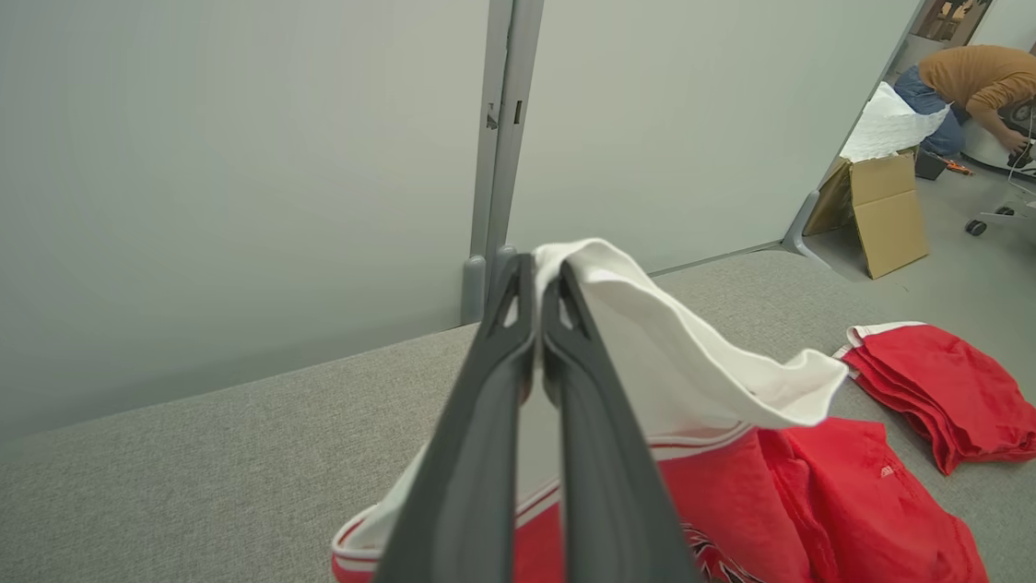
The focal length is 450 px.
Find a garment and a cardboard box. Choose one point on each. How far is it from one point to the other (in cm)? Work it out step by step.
Garment: at (993, 77), depth ≈ 157.6 cm
Cardboard box: at (866, 190), depth ≈ 107.9 cm
Difference in the image plane ≈ 104.0 cm
Depth difference = 157.6 - 107.9 = 49.7 cm
Distance = sqrt(difference in the image plane^2 + depth difference^2) = sqrt(104.0^2 + 49.7^2) = 115.3 cm
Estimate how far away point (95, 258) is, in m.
0.411
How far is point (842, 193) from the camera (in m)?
1.125
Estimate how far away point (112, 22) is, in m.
0.318
